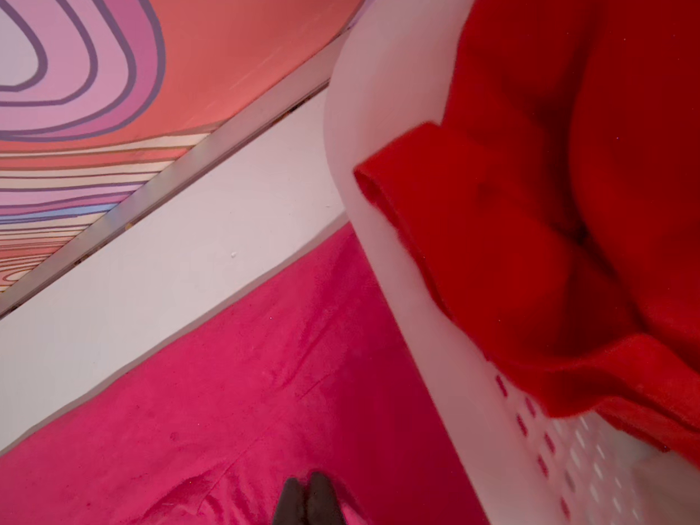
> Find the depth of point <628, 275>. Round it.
12cm
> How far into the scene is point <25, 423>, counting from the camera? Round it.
34cm
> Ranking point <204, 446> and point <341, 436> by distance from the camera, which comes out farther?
point <204, 446>
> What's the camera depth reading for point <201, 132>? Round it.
28cm
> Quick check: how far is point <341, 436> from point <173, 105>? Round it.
23cm
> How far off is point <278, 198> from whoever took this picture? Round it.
24cm
